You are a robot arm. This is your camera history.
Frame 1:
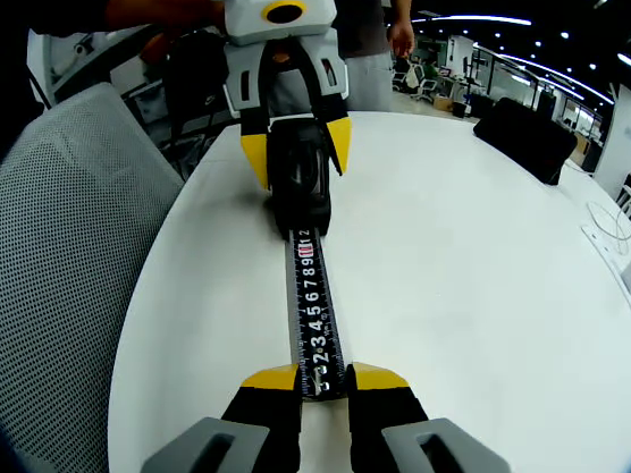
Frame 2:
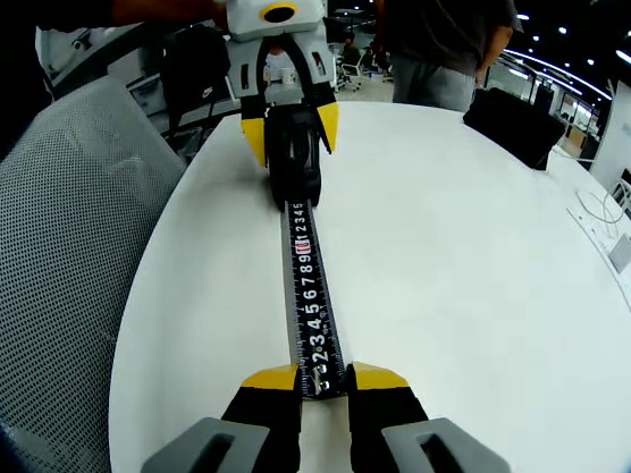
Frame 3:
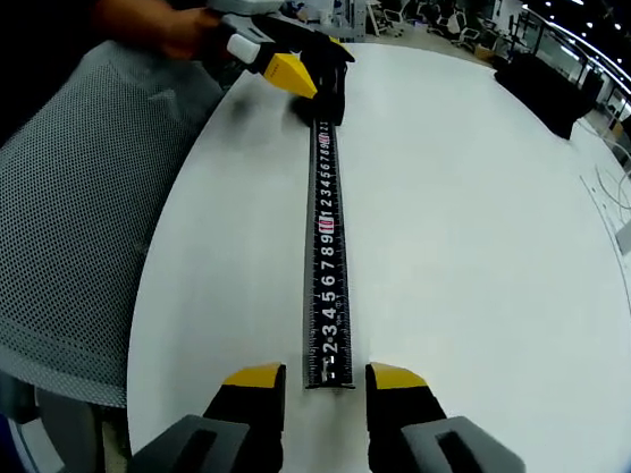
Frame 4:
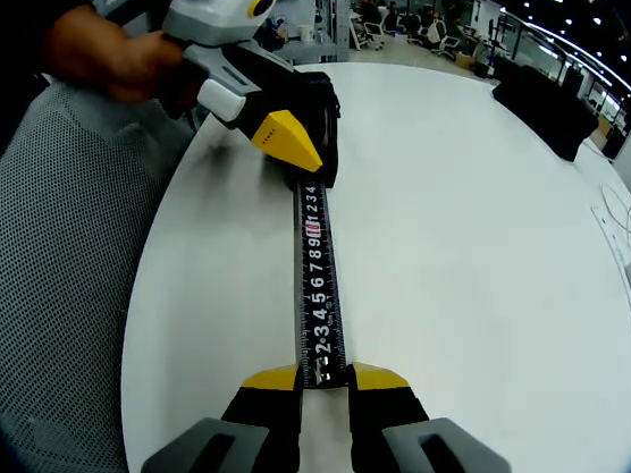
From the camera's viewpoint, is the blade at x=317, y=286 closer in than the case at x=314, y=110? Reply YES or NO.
YES
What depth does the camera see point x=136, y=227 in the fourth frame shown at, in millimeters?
199 millimeters
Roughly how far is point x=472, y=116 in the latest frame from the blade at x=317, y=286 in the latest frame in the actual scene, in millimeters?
367 millimeters
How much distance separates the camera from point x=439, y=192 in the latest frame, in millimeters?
193 millimeters
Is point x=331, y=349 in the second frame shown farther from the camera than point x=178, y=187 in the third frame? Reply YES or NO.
NO
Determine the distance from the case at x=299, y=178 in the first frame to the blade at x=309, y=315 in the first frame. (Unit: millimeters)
93 millimeters
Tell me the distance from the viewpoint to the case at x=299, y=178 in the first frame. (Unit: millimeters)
166 millimeters
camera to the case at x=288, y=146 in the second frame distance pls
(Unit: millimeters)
186 millimeters
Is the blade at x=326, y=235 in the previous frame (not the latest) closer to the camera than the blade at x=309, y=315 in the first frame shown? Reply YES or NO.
NO
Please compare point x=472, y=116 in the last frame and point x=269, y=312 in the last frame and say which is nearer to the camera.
point x=269, y=312 in the last frame
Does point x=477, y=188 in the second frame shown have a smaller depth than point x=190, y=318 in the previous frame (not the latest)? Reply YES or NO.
NO
